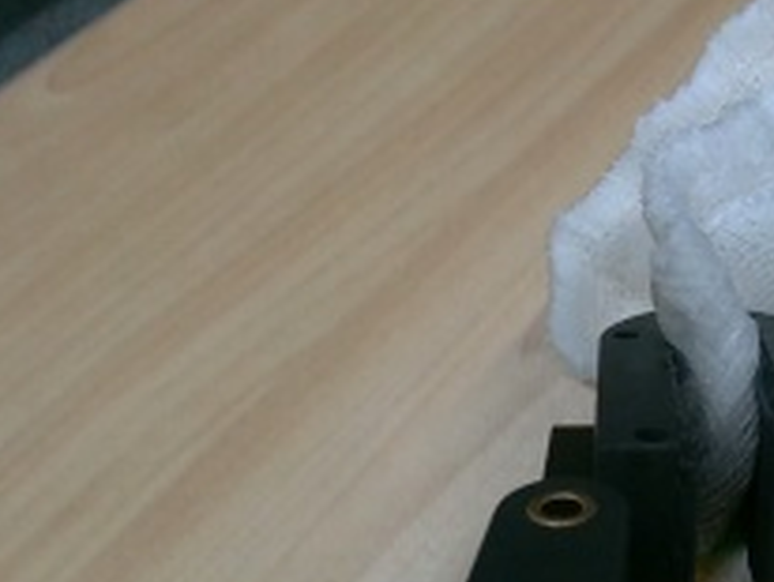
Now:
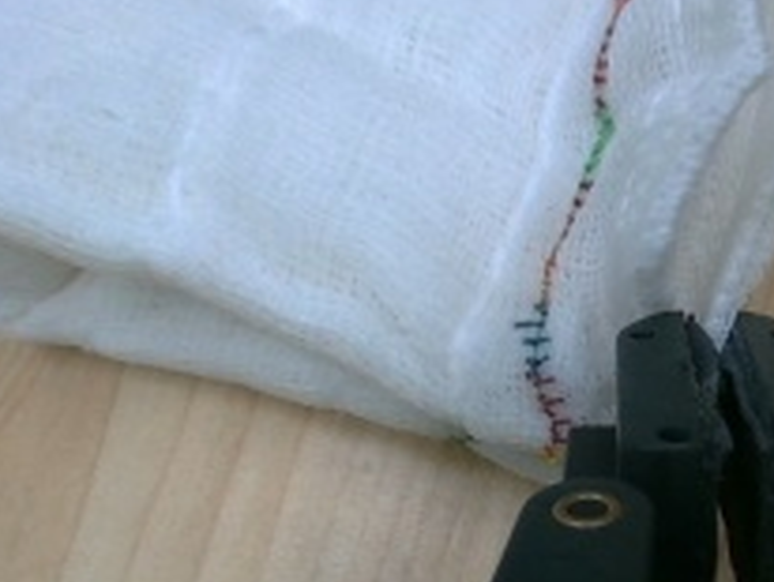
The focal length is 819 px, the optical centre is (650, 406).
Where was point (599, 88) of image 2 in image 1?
out of view
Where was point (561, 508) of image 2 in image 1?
on the gripper
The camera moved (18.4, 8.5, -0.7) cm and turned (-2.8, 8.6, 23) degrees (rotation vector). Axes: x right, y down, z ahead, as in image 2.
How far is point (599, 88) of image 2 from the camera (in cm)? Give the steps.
Same point in image 1: out of view, so can't triangulate
Estimated depth ≈ 11.3 cm
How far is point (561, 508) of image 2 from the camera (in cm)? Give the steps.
Same point in image 1: it moves with the camera, so can't triangulate
Estimated depth ≈ 7.5 cm
